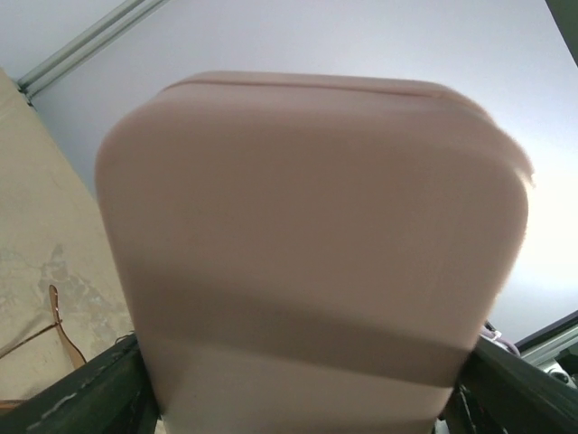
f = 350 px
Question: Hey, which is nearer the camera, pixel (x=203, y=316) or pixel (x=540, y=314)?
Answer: pixel (x=203, y=316)

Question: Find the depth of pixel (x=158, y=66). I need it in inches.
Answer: 28 inches

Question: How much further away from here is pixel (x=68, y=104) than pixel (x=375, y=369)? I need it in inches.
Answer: 25 inches

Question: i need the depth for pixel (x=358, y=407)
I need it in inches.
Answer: 3 inches

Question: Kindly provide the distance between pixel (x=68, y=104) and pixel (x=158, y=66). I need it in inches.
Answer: 8 inches

